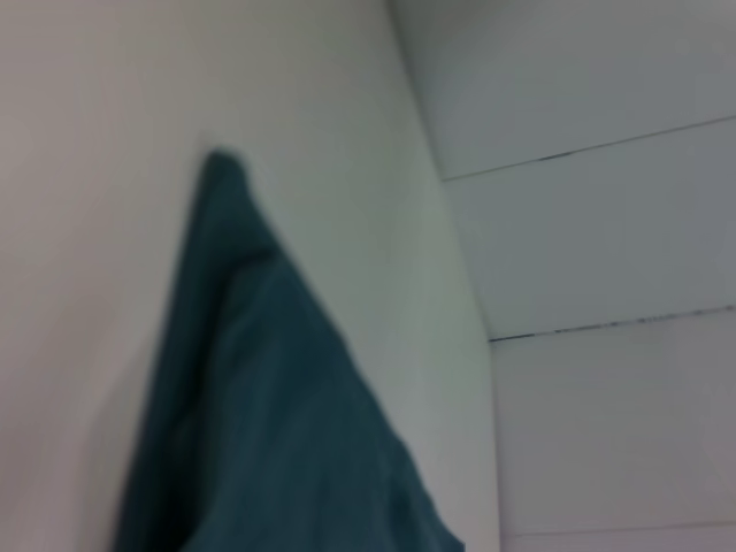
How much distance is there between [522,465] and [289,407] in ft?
2.804

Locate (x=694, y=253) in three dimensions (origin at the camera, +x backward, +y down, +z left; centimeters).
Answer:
(-114.9, -4.4, -54.2)

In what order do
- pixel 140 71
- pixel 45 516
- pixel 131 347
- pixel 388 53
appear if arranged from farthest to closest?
pixel 388 53 > pixel 140 71 > pixel 131 347 > pixel 45 516

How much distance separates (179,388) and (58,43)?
0.437ft

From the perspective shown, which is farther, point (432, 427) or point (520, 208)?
point (520, 208)

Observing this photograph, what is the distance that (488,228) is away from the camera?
114.4cm

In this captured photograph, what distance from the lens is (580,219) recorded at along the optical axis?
112.2cm

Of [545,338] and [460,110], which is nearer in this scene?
[460,110]

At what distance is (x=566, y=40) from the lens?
0.925 metres

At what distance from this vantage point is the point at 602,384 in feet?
3.933

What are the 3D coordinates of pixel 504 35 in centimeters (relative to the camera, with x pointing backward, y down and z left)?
(-92.4, -32.2, -18.8)

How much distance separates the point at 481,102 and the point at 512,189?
0.524ft

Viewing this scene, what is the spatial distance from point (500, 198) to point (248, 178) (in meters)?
0.778

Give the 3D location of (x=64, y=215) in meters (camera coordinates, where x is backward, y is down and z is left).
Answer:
(-0.234, -0.022, 0.098)

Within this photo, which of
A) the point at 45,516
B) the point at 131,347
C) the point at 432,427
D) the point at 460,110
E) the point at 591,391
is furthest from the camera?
the point at 591,391

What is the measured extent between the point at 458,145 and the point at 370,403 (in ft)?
2.022

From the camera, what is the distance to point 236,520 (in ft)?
0.978

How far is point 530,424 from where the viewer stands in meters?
1.186

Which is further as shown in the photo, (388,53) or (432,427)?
(388,53)

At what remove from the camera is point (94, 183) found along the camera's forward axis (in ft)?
0.829

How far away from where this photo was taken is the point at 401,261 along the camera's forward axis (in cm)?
71.8

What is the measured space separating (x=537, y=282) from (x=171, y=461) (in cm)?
103.9

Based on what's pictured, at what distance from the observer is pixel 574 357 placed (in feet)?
4.120
